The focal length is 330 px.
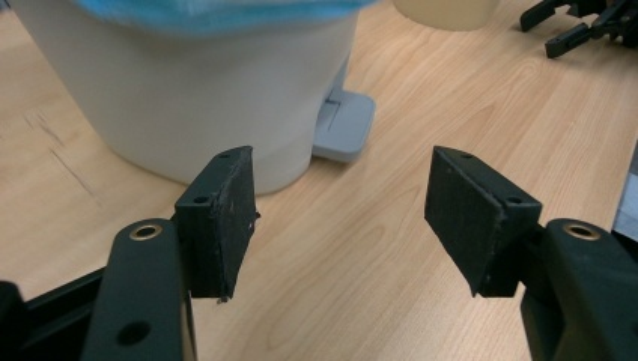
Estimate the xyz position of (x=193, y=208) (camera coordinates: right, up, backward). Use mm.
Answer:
(-28, -6, -74)

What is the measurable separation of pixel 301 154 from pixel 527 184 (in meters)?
0.183

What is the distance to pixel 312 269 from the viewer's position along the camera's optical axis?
0.665 ft

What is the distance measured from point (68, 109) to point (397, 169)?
0.281m

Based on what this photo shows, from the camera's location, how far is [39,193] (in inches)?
8.75

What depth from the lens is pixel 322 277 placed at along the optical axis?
200 millimetres

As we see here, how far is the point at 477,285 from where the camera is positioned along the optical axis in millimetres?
81

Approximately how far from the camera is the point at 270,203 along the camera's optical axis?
230mm

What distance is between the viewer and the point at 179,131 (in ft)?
0.612

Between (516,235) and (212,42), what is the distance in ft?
0.420

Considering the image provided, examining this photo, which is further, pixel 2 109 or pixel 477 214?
pixel 2 109

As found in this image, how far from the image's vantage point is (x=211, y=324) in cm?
17.9

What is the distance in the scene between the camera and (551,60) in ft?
1.265

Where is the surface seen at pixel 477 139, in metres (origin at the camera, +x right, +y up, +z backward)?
(0.140, 0.037, -0.288)

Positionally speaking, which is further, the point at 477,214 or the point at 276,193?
the point at 276,193

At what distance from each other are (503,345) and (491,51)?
0.339m

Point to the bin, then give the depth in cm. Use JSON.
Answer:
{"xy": [202, 83], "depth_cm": 15.4}

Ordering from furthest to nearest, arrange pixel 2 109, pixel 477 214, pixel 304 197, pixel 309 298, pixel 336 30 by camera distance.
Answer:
1. pixel 2 109
2. pixel 304 197
3. pixel 309 298
4. pixel 336 30
5. pixel 477 214
